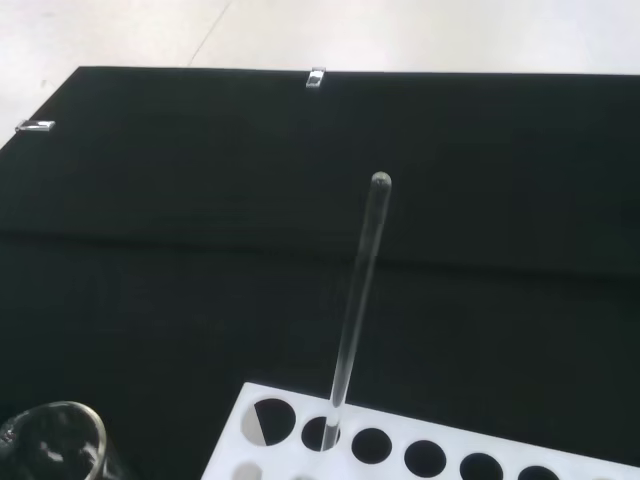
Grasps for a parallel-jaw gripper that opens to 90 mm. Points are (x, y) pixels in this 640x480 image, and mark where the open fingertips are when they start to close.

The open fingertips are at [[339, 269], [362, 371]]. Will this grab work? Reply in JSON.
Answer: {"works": false, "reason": "misses"}

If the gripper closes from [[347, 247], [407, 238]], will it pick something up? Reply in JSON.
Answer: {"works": true}

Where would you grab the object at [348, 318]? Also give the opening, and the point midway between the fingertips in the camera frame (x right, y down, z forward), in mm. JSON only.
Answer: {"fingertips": [[345, 214], [404, 269]], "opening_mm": 41, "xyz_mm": [21, 0, 251]}

